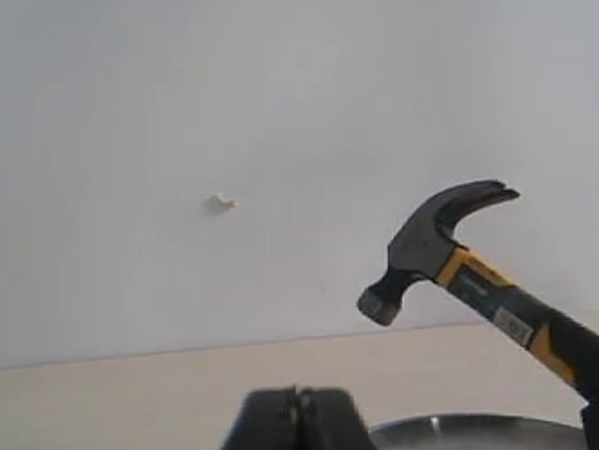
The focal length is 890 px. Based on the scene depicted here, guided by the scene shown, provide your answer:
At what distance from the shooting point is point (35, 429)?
59.8cm

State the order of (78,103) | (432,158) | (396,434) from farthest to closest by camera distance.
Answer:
1. (432,158)
2. (78,103)
3. (396,434)

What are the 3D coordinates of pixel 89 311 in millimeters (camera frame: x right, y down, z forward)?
(-163, 67, 686)

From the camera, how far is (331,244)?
2.366 feet

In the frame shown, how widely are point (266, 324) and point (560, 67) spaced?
1.040 ft

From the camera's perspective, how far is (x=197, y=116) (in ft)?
2.154

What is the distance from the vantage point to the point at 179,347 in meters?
0.717

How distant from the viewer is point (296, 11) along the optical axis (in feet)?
2.130

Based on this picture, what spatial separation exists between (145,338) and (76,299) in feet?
0.211

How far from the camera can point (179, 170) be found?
2.188 ft

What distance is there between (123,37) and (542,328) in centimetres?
38.1

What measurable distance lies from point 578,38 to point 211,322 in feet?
1.221

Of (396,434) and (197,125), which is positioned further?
(197,125)

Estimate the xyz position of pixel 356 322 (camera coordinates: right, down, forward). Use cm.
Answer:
(4.8, 8.3, 75.2)

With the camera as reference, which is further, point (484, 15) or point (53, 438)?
point (484, 15)

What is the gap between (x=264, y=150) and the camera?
26.73 inches

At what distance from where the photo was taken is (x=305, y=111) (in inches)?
26.65

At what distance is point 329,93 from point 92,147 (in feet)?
0.595

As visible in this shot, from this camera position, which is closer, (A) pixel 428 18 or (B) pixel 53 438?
(B) pixel 53 438

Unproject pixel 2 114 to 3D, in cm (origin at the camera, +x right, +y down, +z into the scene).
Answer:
(-20.8, -7.7, 62.1)

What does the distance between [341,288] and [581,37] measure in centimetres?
28.0

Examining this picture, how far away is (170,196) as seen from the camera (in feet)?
2.206

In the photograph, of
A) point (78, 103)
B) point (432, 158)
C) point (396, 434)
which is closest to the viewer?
point (396, 434)
